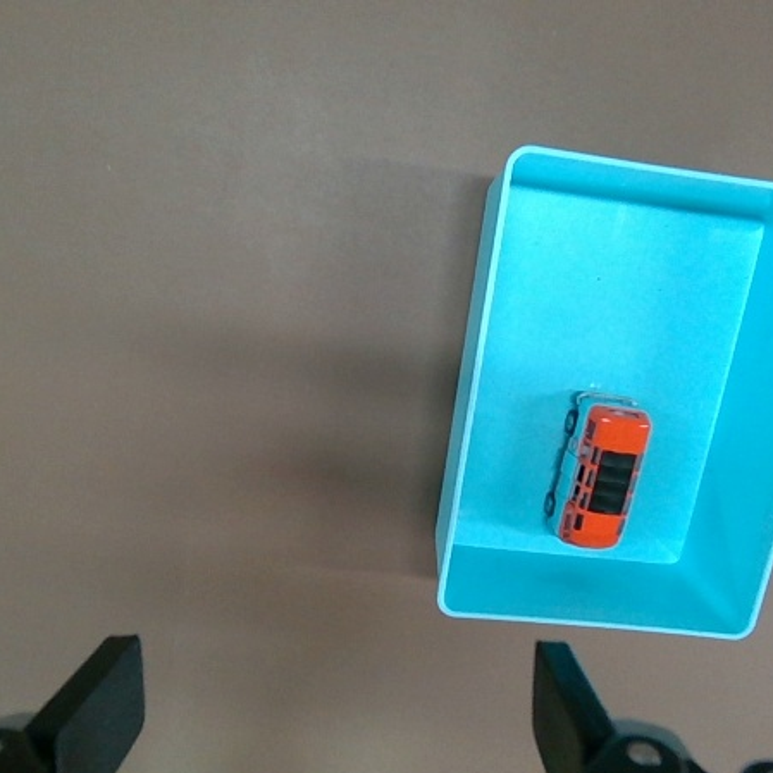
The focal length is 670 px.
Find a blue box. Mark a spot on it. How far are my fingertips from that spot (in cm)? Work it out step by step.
Where the fingertips would meet: at (344, 658), depth ≈ 16.4 cm
Blue box: at (680, 291), depth ≈ 52.3 cm
Forward = object depth − fingertip depth = 52.3 − 16.4 = 35.9 cm
Right of the fingertips ≈ 24.2 cm
Down from the fingertips ≈ -15.8 cm
Total distance = √(forward² + right² + down²) = √(35.9² + 24.2² + (-15.8)²) = 46.1 cm
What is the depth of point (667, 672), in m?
0.61
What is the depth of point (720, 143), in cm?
49.7
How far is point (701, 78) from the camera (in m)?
0.49
